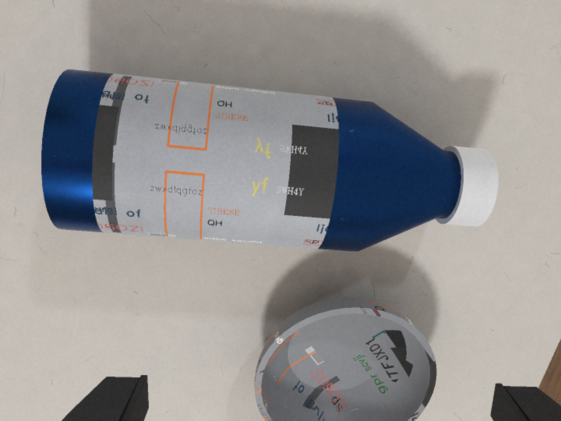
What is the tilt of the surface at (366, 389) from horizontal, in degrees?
About 37 deg
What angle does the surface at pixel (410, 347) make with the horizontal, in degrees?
About 54 deg
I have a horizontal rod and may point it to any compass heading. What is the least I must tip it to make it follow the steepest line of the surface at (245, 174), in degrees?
About 13 deg
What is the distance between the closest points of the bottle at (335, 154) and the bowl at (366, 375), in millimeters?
About 31 millimeters
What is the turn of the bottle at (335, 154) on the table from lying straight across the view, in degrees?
About 7 deg
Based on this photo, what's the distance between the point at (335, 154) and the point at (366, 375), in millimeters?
About 144 millimeters
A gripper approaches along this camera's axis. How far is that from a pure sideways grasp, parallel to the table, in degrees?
About 66 deg
